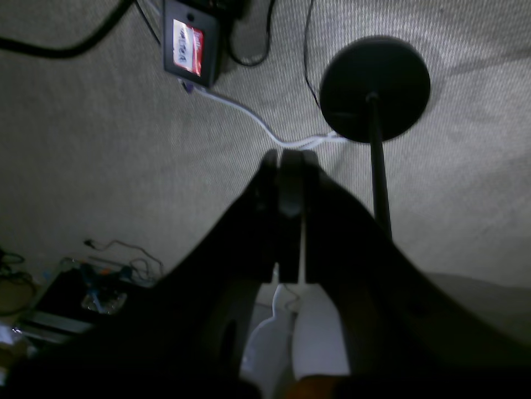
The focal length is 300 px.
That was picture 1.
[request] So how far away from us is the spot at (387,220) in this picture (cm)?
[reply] 34.1 centimeters.
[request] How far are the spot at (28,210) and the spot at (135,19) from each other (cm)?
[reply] 98.3 centimeters.
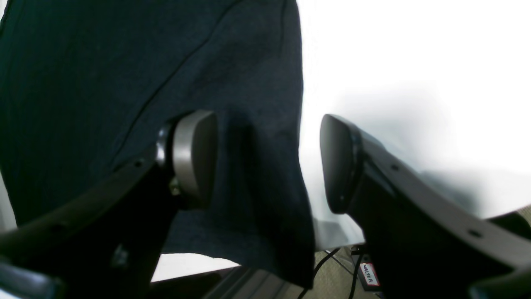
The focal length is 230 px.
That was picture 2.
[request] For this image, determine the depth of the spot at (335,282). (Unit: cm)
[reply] 90.4 centimeters.
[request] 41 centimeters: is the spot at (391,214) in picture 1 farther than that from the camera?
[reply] Yes.
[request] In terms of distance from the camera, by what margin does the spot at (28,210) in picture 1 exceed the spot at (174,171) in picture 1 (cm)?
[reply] 33.6 centimeters.
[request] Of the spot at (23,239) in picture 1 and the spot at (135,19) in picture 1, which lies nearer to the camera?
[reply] The spot at (135,19) in picture 1.
